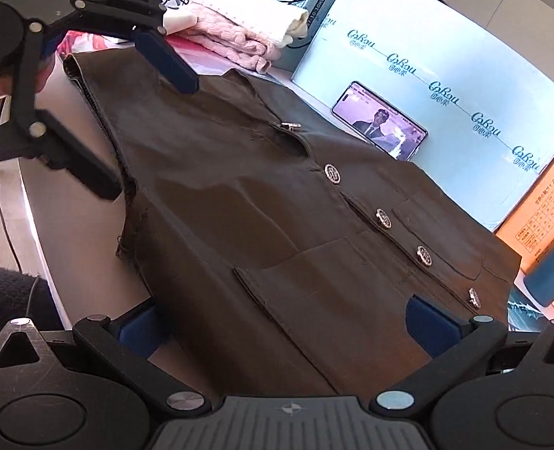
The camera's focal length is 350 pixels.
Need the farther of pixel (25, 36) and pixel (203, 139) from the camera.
pixel (203, 139)
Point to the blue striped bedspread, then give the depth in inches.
Not in this picture
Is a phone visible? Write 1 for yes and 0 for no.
1
